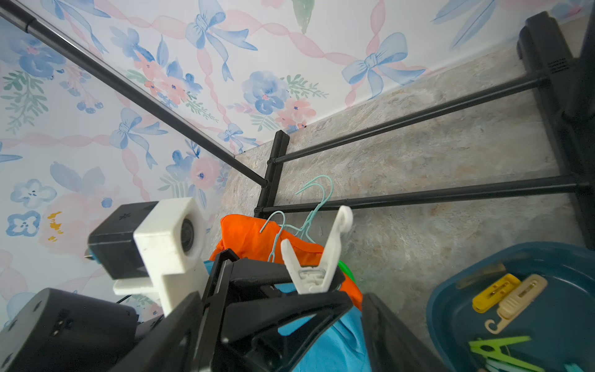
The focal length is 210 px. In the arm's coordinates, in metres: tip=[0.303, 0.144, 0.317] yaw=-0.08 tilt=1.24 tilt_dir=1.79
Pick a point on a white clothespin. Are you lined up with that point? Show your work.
White clothespin: at (310, 279)
Going straight down, the gripper lands at: (336, 318)
Offset right in the image ≈ -0.008 m
Offset up in the image ≈ 0.018 m
Image right, in the arm's axes = (cos(yaw), sin(yaw)) = (cos(-0.08), sin(-0.08)) = (0.997, -0.080)
Image up, in the arm's axes = (-sin(yaw), cos(yaw)) = (0.080, 0.997)
Move = offset right * image right + offset up * image up = -0.008 * (0.997, -0.080) + 0.018 * (0.080, 0.997) = (-0.007, 0.019) m
Goal = tip + move = (0.303, 0.144) + (-0.007, 0.019) = (0.296, 0.163) m
Distance to move = sqrt((-0.007)^2 + 0.019^2) = 0.02025 m
Lined up (within 0.02 m)? 0.02025 >= 0.02, so no
